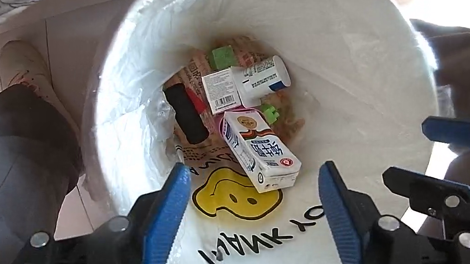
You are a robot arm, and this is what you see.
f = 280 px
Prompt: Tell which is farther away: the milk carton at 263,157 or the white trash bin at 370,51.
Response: I'd go with the milk carton.

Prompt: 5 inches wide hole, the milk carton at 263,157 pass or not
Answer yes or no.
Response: Yes.

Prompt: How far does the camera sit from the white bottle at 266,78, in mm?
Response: Roughly 378 millimetres.

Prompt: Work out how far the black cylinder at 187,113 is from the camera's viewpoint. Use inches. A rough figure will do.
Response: The depth is 15 inches.

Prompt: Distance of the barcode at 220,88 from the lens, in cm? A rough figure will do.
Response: I'd say 39 centimetres.

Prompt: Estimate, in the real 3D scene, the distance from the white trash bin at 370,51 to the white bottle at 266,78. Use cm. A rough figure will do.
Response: Straight line: 17 centimetres.

